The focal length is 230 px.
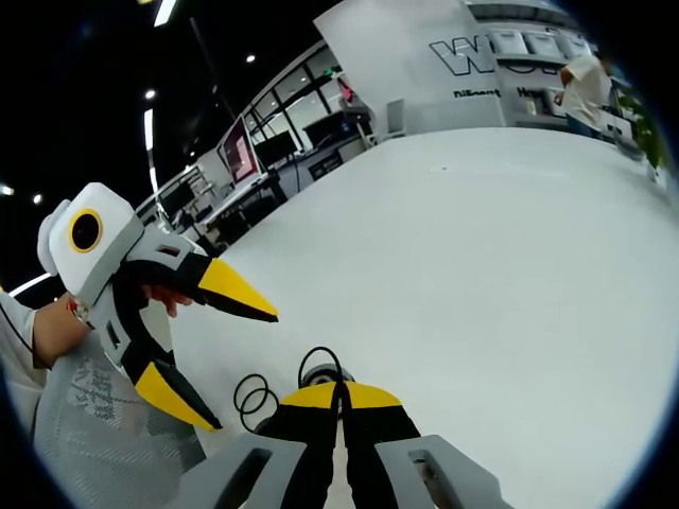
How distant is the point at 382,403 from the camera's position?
0.263 ft

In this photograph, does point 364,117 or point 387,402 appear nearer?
point 387,402

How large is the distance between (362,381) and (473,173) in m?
0.402

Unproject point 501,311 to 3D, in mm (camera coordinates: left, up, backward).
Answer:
(-124, -29, -141)

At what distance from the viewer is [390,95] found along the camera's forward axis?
1718mm

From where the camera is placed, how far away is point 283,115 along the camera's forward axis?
10.938 ft

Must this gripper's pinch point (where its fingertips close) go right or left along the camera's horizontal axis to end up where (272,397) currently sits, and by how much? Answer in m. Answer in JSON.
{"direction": "left", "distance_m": 0.064}

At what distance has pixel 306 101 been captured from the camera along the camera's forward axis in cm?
295.1

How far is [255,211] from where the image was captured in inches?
100.03

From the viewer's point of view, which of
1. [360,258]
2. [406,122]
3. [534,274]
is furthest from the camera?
[406,122]

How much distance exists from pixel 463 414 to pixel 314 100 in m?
4.067

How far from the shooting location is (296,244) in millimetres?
387

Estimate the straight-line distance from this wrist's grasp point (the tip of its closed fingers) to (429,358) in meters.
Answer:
0.061

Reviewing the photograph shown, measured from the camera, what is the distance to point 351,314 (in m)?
0.209

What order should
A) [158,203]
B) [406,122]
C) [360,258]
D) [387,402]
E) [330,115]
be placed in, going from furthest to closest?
1. [158,203]
2. [330,115]
3. [406,122]
4. [360,258]
5. [387,402]

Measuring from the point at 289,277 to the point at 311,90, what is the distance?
3897mm

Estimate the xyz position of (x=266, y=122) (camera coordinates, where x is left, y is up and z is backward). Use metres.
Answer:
(1.485, 3.013, -3.565)

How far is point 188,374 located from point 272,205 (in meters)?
2.406

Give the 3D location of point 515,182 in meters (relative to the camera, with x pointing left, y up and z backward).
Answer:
(-0.283, 0.148, -0.262)

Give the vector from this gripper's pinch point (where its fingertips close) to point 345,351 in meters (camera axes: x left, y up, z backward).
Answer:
(0.001, -0.003, -0.053)

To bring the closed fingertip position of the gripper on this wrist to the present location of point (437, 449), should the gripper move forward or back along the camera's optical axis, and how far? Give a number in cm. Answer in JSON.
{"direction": "back", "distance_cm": 8.1}

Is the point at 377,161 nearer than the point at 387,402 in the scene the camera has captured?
No

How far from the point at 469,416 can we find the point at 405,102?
2.328 metres

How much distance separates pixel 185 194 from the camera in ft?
9.143

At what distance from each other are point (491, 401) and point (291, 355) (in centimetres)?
17.1

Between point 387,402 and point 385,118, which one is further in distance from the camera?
point 385,118

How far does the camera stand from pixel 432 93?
1.522m
